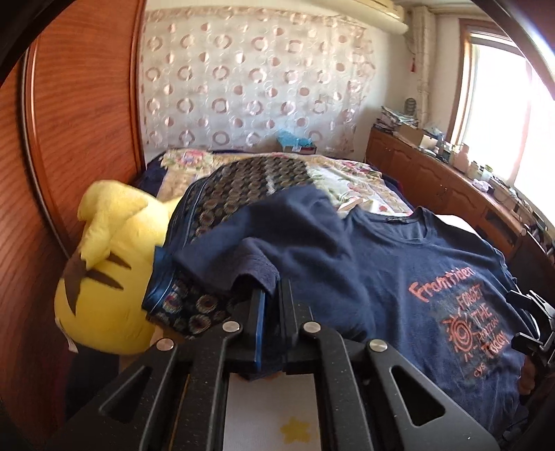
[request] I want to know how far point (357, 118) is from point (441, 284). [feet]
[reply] Looks like 6.8 feet.
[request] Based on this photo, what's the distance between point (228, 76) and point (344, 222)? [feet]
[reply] Roughly 5.9 feet.
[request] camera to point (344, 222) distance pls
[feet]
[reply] Close to 1.1 feet.
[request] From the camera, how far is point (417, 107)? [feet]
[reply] 5.0 feet.
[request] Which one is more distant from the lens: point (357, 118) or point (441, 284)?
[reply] Point (357, 118), I'd say.
